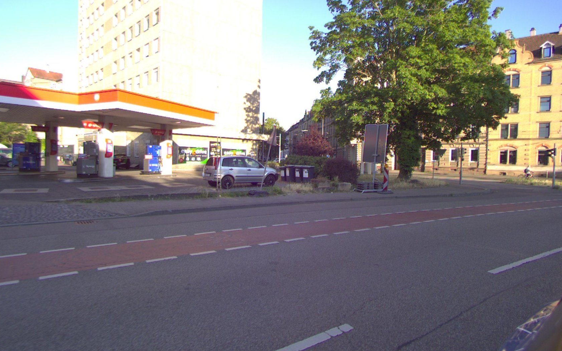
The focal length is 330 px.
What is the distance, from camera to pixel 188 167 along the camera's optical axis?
3266 centimetres

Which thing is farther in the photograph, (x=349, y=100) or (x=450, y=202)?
(x=349, y=100)

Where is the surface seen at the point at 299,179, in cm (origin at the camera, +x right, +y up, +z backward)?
(106, -25, -1972)

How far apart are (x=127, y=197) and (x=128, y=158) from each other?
23.1 metres

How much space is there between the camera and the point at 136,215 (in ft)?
31.4

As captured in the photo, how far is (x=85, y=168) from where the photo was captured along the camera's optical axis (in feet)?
57.5

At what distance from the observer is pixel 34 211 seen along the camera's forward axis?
8.98m

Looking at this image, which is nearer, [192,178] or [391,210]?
[391,210]

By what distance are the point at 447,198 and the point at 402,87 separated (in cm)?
842

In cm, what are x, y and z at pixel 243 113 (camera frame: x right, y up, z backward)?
(-435, 685, -3742)

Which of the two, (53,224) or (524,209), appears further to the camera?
(524,209)

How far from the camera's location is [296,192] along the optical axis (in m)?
15.4

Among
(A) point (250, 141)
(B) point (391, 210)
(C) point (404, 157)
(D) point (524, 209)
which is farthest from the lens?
(A) point (250, 141)

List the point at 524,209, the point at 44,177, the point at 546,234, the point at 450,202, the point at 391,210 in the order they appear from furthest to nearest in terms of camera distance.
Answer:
the point at 44,177 > the point at 450,202 > the point at 524,209 > the point at 391,210 > the point at 546,234

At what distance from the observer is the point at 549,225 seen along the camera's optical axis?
8868 millimetres

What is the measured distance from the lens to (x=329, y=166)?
1935 cm

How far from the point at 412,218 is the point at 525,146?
4777cm

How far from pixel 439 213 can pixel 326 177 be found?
23.0 ft

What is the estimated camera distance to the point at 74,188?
14048 millimetres

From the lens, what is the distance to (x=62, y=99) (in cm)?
1614

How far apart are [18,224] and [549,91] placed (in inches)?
2257

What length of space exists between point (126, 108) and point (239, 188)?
6.85m

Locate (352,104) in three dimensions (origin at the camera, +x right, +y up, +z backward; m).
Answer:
(4.83, 4.66, -22.47)
